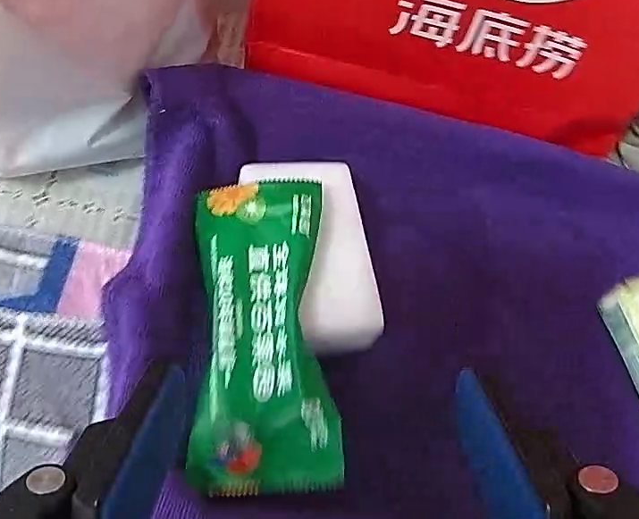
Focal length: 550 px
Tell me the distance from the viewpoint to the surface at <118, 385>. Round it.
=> 18 centimeters
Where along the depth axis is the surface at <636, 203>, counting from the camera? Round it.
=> 30 centimeters
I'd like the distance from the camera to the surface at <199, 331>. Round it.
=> 20 centimeters
